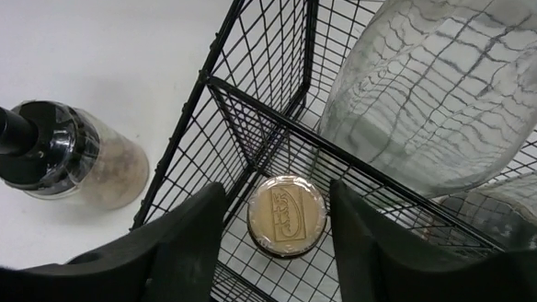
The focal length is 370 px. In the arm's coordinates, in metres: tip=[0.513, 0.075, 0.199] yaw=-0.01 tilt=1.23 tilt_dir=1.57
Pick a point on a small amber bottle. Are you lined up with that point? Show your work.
Small amber bottle: pixel (287, 214)
Spot straight below the gripper: (276, 188)
Offset right in the image ≈ 0.005 m
Offset up in the image ≈ -0.014 m
Image right, in the arm's axes = (cos(yaw), sin(yaw)) = (cos(-0.01), sin(-0.01)) = (1.000, -0.010)
Image up, in the arm's axes = (-sin(yaw), cos(yaw)) = (0.010, 1.000)
Move = offset right * image right + offset up * image up = 0.005 * (1.000, -0.010) + (-0.014) * (0.010, 1.000) = (0.005, -0.014) m
New position = tip + move = (0.513, 0.075) + (0.005, -0.014) = (0.518, 0.061) m
Length of the move = sqrt(0.005^2 + (-0.014)^2) = 0.015 m
Lined up (within 0.02 m)? 0.015 < 0.02, so yes
